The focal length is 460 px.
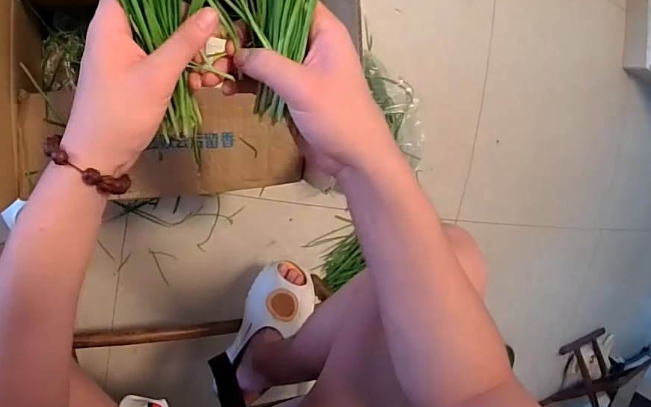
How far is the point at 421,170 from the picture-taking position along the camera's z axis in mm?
1090

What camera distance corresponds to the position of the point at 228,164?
564 millimetres

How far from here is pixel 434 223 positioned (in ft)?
1.074

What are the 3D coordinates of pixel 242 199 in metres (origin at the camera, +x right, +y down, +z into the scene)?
(-0.167, -0.007, 0.924)

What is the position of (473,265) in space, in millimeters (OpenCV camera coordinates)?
(142, 63, 423)

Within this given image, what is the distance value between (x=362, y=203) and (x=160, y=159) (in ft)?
1.053

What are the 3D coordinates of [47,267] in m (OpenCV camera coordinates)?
(-0.164, 0.046, 0.241)

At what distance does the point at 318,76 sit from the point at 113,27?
134 mm

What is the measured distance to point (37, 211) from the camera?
0.237m

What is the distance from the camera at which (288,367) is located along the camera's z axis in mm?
629

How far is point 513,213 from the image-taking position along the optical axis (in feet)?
4.086

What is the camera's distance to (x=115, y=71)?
0.250m

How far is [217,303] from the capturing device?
0.969 metres

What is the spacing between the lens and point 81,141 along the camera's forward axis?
0.797 ft
